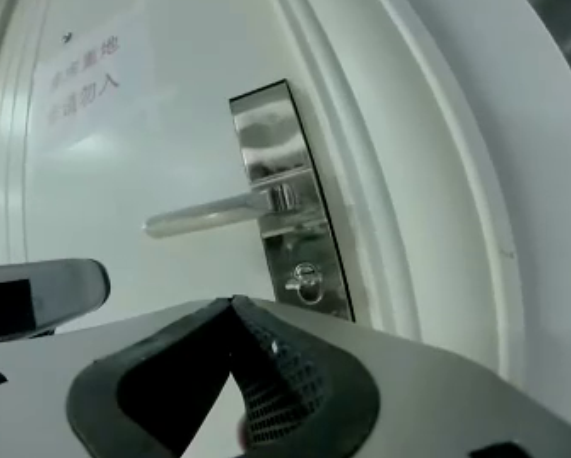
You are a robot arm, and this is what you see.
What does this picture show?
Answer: A gripper is in front of a pale door with a shiny metal lever handle and a paper sign with red Chinese writing.
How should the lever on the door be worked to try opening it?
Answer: Press the free end down
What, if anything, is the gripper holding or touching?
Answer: The gripper does not appear to be holding or touching anything.
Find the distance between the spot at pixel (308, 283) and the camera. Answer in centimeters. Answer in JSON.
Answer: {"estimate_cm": 24.6}
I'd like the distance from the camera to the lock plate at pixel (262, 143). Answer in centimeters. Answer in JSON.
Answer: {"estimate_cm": 25.0}
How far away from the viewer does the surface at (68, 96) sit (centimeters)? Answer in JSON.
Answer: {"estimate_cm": 29.4}
